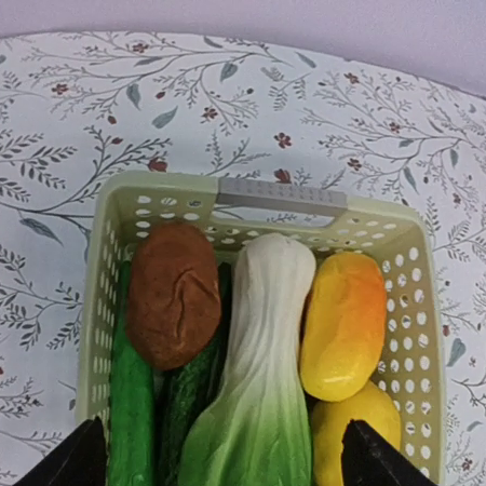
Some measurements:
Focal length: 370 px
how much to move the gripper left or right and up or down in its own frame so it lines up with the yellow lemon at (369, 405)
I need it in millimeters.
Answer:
Right: 91 mm / down: 87 mm.
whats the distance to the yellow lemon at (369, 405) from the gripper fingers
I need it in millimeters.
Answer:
Approximately 150 mm.
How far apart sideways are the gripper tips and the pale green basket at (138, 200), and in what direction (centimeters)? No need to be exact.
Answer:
Left: 5 cm.
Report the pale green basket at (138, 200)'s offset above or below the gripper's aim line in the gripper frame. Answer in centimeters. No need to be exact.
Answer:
Up: 3 cm.
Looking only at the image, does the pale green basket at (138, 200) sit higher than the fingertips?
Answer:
Yes.
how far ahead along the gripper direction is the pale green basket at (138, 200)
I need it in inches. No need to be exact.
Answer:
Approximately 5 in.
